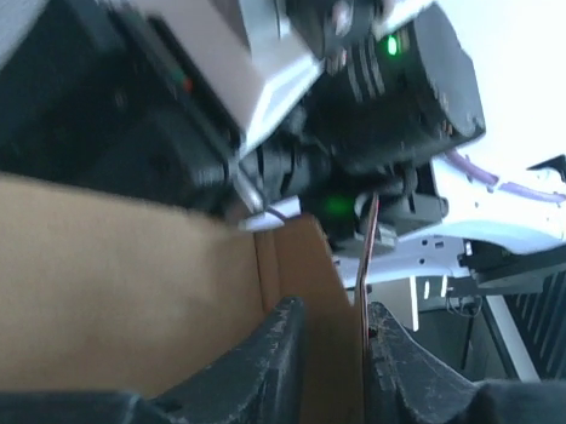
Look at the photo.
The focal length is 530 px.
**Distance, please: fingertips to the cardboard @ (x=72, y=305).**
around 66 mm

